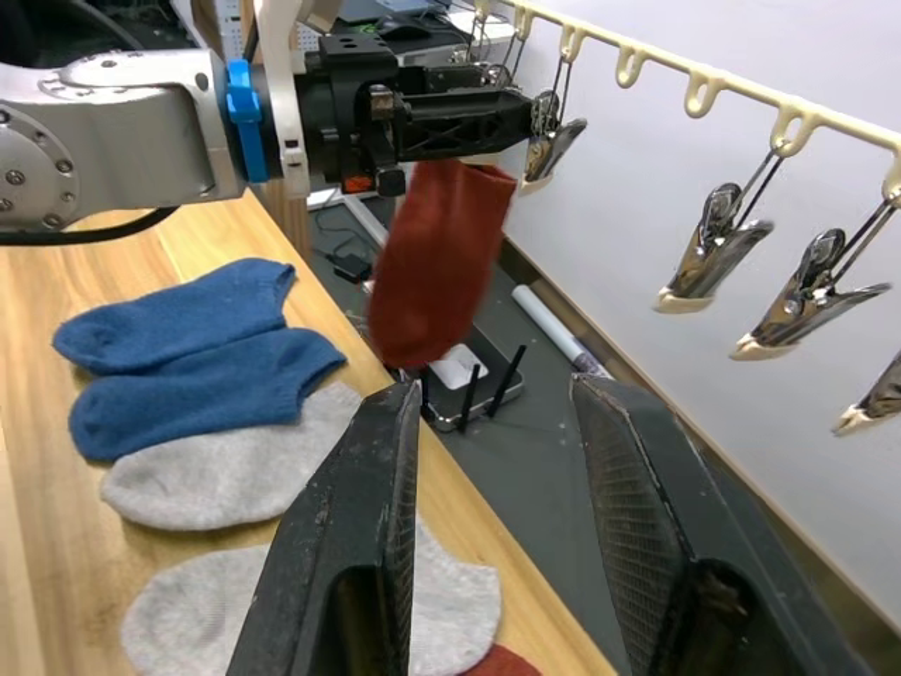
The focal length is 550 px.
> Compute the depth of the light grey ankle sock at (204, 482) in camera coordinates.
I'd estimate 33.3 cm.
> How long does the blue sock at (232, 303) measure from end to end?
close to 17.8 cm
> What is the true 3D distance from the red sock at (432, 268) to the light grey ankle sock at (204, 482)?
Looks like 19.5 cm.
